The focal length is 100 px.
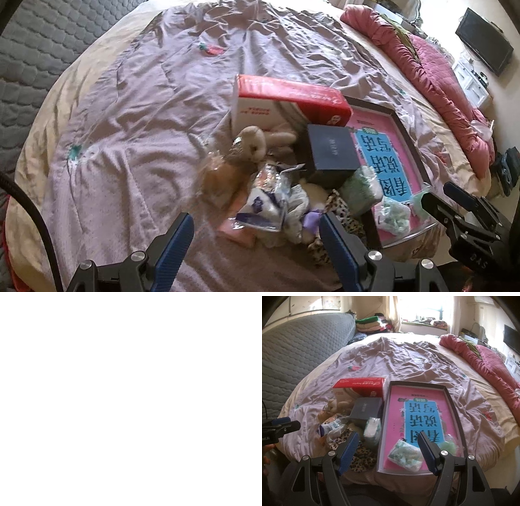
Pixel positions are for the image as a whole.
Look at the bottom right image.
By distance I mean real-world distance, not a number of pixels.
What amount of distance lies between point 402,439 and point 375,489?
5.84 inches

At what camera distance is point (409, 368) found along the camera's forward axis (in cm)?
49.0

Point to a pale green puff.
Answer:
(448, 444)

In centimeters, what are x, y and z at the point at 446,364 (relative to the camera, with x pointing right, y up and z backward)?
(38.4, 28.0, -54.0)

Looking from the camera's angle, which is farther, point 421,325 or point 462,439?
point 421,325

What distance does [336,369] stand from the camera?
1.716 feet

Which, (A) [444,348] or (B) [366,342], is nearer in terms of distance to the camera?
(A) [444,348]

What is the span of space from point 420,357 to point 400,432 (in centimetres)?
53.4

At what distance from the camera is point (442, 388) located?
349mm

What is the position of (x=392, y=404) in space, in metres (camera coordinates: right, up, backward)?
(0.009, 0.008, -0.321)

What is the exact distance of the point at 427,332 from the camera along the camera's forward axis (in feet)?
6.91

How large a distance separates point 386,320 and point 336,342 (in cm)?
171.0

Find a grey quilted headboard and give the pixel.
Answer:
(294, 349)

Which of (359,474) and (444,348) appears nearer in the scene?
(359,474)

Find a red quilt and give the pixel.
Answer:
(487, 360)

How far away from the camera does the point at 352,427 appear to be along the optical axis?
256 mm

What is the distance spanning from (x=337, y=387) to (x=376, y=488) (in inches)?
12.17

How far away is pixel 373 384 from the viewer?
11.05 inches

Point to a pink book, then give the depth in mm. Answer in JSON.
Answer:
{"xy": [417, 409], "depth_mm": 306}

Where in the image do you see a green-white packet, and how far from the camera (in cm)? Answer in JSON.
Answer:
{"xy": [405, 453], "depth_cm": 19.5}

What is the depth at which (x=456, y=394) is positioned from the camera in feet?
1.14

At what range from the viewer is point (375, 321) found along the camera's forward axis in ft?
4.27
